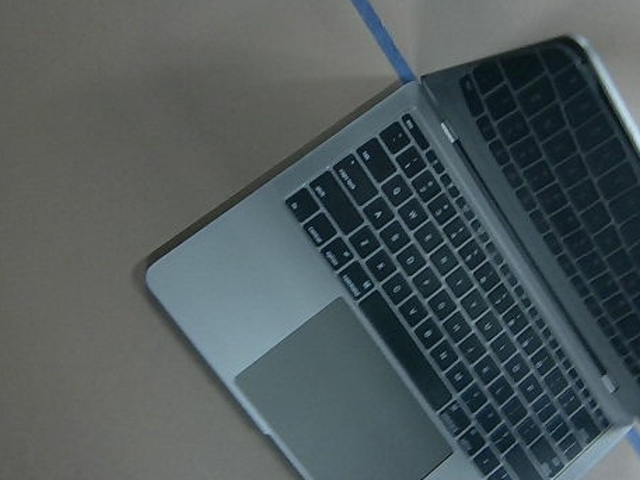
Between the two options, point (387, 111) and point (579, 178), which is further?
point (387, 111)

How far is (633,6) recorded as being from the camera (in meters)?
0.454

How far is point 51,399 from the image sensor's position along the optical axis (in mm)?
384

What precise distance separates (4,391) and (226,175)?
172 millimetres

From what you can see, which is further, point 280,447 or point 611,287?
point 280,447

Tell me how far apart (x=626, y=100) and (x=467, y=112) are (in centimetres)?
16.5

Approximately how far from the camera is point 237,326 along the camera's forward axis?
402mm

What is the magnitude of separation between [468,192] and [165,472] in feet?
0.847

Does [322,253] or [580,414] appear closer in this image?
[322,253]

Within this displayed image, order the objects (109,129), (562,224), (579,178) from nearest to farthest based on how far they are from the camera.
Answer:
(579,178)
(562,224)
(109,129)

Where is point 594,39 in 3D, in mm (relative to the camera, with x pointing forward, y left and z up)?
(449, -196, 143)

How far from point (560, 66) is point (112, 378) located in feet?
0.979

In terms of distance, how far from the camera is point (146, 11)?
1.238 feet

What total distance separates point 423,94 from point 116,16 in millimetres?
190

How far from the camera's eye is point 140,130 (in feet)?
1.255

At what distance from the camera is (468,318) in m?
0.438

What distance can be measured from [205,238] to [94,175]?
0.071 m

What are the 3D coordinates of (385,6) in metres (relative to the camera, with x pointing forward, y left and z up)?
(0.411, -0.042, 0.150)

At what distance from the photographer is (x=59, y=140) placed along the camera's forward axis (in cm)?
37.3

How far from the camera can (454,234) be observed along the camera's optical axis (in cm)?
43.0

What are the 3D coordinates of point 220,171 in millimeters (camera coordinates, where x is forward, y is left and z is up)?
(395, 59, 41)

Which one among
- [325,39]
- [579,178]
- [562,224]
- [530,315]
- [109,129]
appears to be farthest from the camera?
[530,315]

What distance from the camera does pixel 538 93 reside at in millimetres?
268
